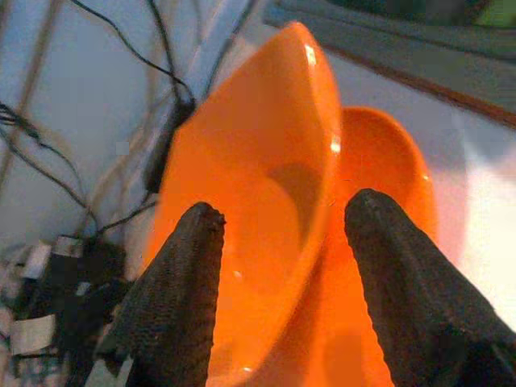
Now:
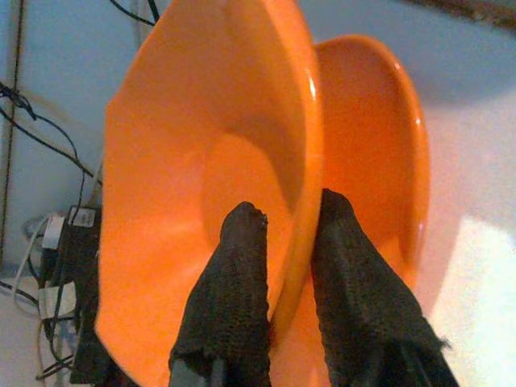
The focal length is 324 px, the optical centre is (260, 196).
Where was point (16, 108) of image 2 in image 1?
[22, 136]
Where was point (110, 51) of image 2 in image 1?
[122, 91]
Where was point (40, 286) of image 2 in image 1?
[14, 319]
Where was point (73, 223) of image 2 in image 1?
[60, 253]
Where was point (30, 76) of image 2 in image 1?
[40, 108]
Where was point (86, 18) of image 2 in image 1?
[104, 61]
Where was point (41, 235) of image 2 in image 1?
[20, 264]
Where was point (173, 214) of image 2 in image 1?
hidden
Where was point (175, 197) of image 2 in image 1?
hidden
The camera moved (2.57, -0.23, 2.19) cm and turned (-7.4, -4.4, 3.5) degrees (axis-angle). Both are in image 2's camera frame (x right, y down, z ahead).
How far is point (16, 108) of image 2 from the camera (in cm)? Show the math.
Same point in image 1: (22, 136)
Lens distortion: small
Without the rotation = (22, 136) rotated by (7.4, 4.4, -3.5) degrees = (48, 110)
Disparity in x = 48 - 16 = 32 px
Pixels from centre = 48 - 260 = -212 px
Depth = (focal length * move right - pixels from centre * move ahead) / disparity = (324 * 2.57 - (-212) * 2.19) / 32 = (832.68 - (-464.28)) / 32 = 1296.96 / 32 = 40.5 cm
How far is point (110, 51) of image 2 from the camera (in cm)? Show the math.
Same point in image 1: (122, 91)
Lens distortion: small
Without the rotation = (122, 91) rotated by (7.4, 4.4, -3.5) degrees = (137, 55)
Disparity in x = 137 - 110 = 27 px
Pixels from centre = 137 - 260 = -123 px
Depth = (focal length * move right - pixels from centre * move ahead) / disparity = (324 * 2.57 - (-123) * 2.19) / 27 = (832.68 - (-269.37)) / 27 = 1102.05 / 27 = 40.8 cm
